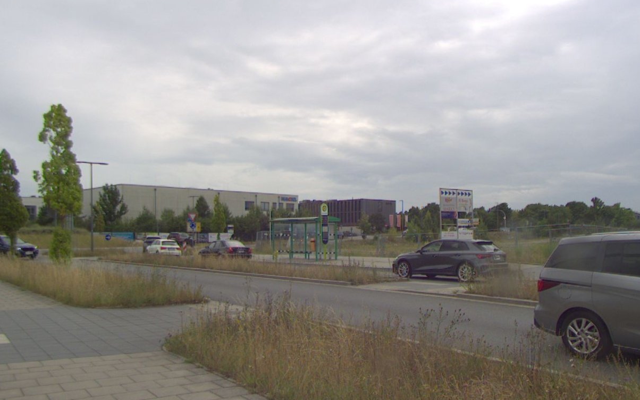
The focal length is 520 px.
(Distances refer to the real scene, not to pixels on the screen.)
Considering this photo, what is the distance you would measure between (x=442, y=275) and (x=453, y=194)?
18.2 ft

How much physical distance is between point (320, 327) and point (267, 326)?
105 centimetres

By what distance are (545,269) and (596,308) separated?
0.92m

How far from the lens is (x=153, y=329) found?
870 centimetres

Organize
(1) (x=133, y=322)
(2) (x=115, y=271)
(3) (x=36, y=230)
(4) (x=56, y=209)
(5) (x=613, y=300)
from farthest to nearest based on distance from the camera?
(3) (x=36, y=230) → (4) (x=56, y=209) → (2) (x=115, y=271) → (1) (x=133, y=322) → (5) (x=613, y=300)

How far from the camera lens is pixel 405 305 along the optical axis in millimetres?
11079

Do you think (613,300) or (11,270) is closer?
(613,300)

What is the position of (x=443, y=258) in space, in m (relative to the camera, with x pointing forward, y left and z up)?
(17.84, -4.23, -1.94)

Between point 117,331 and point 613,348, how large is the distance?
743 cm

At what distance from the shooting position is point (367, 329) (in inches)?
306

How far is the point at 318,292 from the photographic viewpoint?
13.4m

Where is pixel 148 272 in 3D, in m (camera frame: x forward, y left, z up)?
(13.69, 4.51, -1.85)

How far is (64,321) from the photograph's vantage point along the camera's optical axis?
9306 mm

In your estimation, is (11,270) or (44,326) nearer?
(44,326)

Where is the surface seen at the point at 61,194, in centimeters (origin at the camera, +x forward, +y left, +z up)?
(1831, 895, 15)

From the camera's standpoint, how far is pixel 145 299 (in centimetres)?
1212

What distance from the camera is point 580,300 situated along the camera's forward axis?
6638 millimetres

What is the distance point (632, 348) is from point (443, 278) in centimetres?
1064

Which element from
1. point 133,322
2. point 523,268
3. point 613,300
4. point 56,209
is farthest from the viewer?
point 56,209

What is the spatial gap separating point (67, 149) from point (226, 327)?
14048 mm

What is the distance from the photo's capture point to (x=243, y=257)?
22.6m

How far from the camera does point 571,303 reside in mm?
6734

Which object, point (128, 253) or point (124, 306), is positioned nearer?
point (124, 306)
